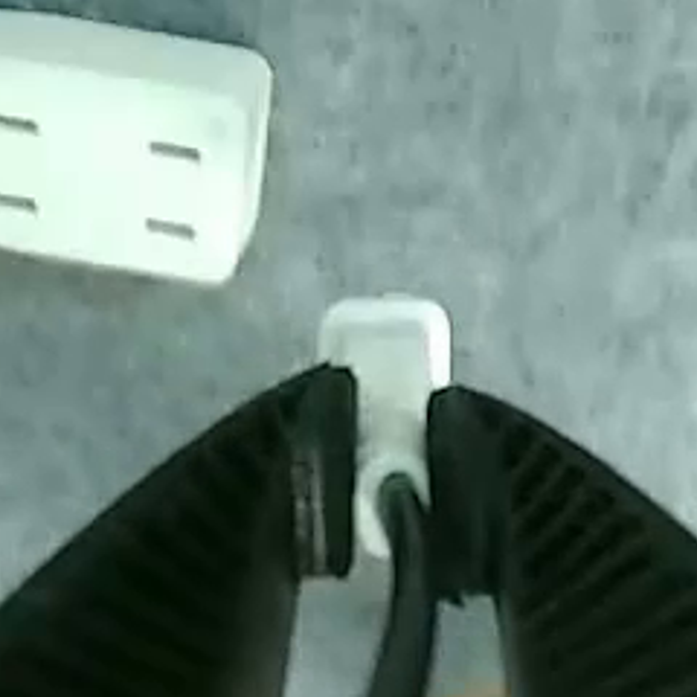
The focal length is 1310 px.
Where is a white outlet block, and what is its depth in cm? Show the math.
Pixel: (74, 149)
Edge pixels: (35, 254), (75, 19)
Apparent size = √((75 - 35)² + (254 - 19)²) = 238 px
Real size ≈ 3.4 cm
Depth = focal length · real size / apparent size = 1310 · 3.4 / 238 = 18.7 cm
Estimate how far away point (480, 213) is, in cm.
20.5
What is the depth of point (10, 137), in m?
0.18
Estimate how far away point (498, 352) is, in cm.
21.7
